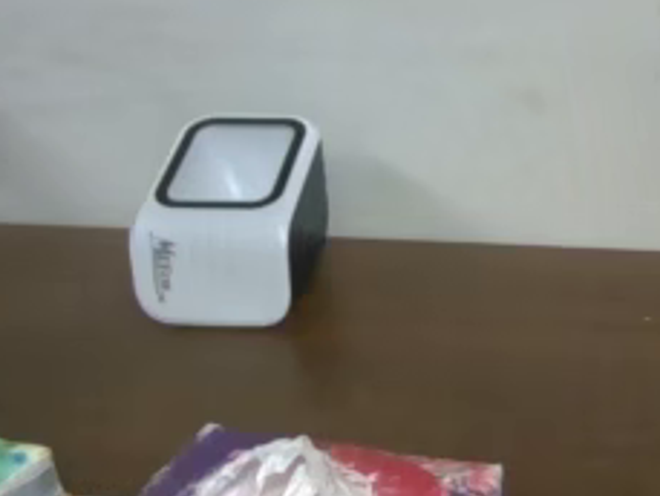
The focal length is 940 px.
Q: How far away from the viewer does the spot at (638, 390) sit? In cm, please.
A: 44.5 centimetres
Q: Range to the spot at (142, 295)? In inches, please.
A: 22.1 inches
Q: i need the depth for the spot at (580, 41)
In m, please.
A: 0.573 metres
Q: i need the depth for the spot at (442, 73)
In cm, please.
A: 60.9 centimetres
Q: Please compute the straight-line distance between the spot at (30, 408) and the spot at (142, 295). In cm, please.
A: 9.1 centimetres
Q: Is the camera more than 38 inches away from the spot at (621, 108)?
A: No
